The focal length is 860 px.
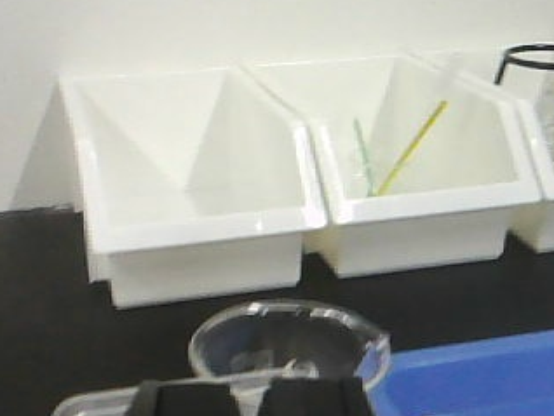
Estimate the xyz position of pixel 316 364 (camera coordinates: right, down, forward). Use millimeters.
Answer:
(16, 66, 356)

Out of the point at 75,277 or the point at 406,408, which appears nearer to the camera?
the point at 406,408

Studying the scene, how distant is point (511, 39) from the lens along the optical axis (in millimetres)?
827

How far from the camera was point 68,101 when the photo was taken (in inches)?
25.43

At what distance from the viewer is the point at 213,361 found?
1.113 feet

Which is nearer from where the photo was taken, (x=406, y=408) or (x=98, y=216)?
(x=406, y=408)

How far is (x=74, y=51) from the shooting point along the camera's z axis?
710 millimetres

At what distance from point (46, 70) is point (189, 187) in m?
0.157

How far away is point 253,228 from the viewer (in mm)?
551

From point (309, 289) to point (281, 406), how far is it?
485 millimetres

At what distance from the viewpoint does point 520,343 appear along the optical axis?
18.46 inches

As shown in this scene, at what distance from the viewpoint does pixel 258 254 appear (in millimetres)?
578

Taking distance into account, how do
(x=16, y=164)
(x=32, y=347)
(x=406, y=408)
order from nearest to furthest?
(x=406, y=408) < (x=32, y=347) < (x=16, y=164)

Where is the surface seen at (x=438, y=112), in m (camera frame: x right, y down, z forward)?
(0.122, -0.073, 0.656)

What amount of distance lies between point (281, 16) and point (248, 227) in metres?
0.271

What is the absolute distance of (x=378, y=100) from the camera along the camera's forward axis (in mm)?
791

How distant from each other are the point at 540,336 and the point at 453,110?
256mm

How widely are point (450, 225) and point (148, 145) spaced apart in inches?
10.88

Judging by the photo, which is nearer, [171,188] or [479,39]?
[171,188]

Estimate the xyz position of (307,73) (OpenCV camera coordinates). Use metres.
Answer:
(0.027, -0.120, 0.766)

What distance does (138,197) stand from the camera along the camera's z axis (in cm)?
74.2

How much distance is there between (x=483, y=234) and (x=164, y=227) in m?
0.238

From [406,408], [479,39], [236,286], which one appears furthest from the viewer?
[479,39]
